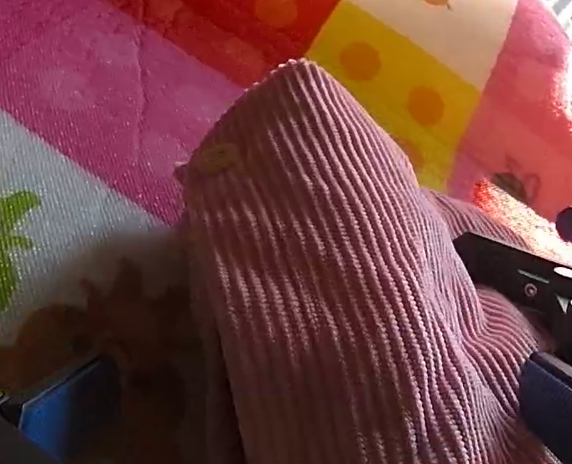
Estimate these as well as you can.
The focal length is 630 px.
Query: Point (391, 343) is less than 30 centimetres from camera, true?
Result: yes
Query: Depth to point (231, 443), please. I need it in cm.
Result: 13.4 centimetres
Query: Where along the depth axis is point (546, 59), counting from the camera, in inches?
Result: 14.8 inches
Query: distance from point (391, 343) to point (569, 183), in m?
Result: 0.292 metres
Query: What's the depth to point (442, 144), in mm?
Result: 339 millimetres
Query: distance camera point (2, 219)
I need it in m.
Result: 0.174 metres
